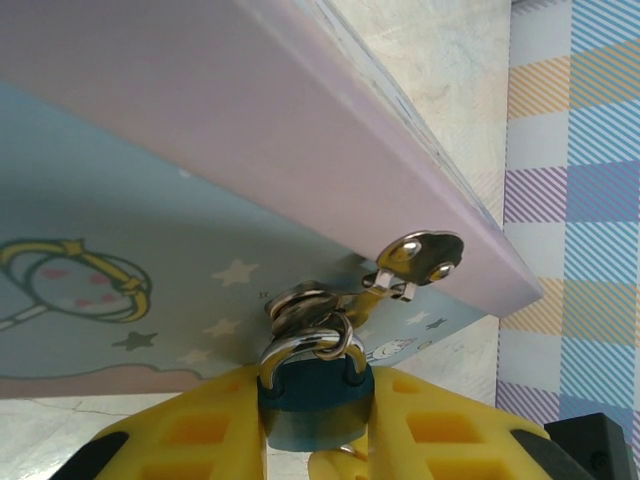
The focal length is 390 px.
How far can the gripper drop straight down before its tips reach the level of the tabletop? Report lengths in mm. 97
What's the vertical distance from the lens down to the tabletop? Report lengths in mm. 154
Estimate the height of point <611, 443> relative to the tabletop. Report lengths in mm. 151
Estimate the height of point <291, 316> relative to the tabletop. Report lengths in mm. 103
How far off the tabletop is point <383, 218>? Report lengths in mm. 125
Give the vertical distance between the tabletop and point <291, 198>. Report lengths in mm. 119
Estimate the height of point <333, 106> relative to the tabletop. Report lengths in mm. 128
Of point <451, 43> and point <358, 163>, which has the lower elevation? point <451, 43>
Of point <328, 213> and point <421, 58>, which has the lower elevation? point <421, 58>
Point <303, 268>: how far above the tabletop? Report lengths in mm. 110
